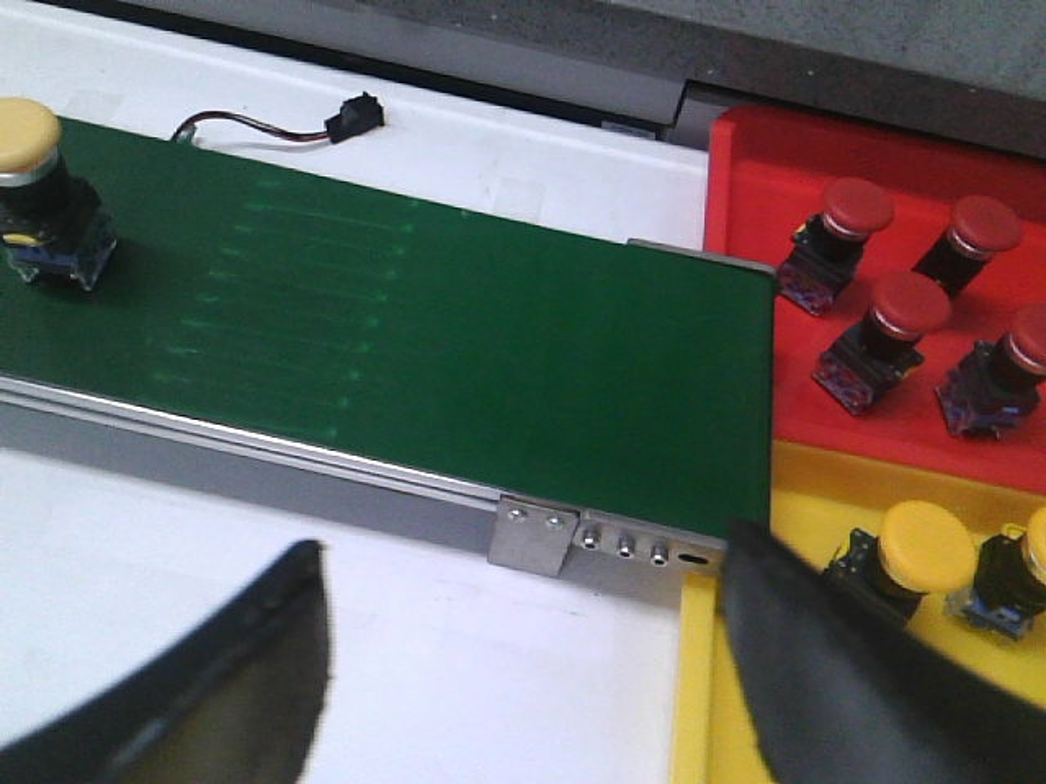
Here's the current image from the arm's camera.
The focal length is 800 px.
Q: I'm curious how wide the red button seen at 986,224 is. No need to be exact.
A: 0.04 m
